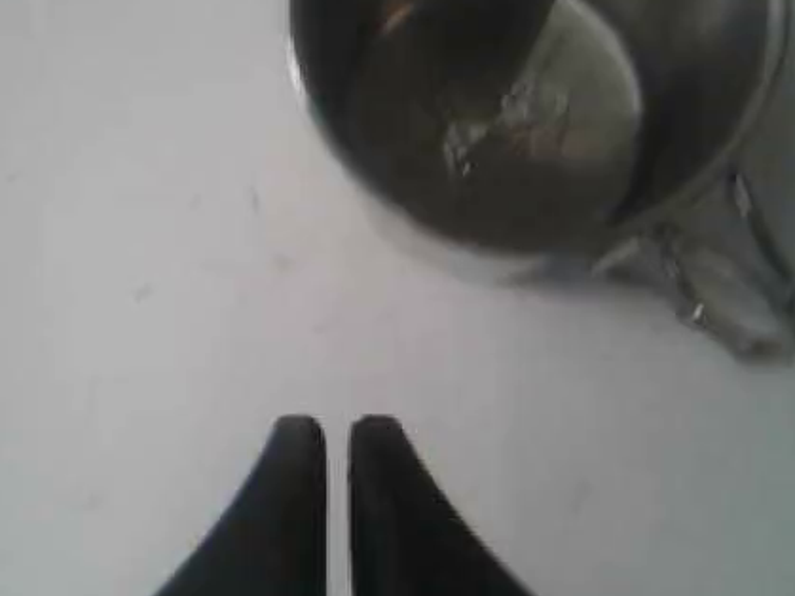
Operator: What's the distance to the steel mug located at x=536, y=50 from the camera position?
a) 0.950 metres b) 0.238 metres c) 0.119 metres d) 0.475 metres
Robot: b) 0.238 metres
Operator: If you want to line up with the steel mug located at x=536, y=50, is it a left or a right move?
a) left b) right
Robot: b) right
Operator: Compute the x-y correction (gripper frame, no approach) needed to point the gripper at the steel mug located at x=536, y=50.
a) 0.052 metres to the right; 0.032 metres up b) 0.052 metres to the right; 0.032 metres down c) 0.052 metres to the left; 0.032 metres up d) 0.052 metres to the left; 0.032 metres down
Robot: a) 0.052 metres to the right; 0.032 metres up
